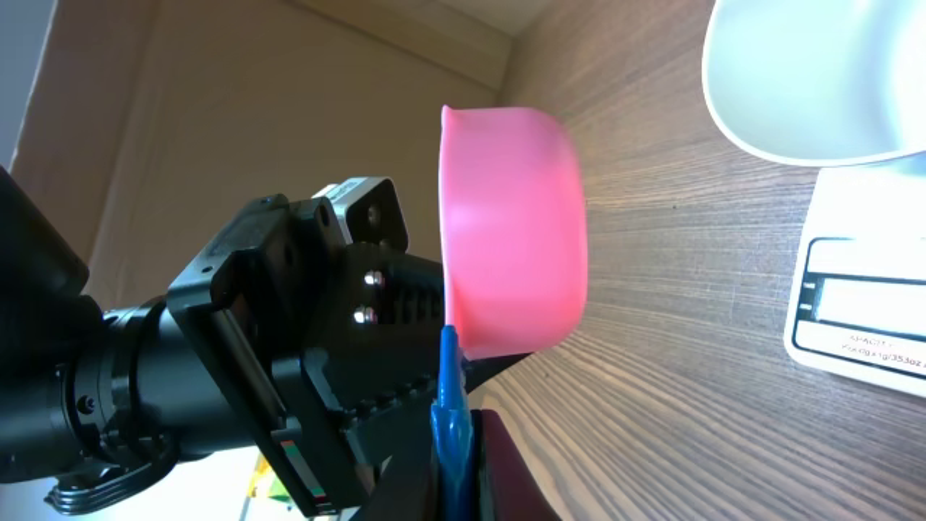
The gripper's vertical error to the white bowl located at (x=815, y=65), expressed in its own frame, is 2.5 in up.
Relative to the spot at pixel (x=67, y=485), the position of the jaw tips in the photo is higher.
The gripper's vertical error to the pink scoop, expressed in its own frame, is 1.5 in up.
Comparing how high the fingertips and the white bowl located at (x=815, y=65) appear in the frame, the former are lower.
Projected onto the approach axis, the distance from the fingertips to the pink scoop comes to 1.3 in.
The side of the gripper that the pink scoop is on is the right.
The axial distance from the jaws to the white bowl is 6.3 in.
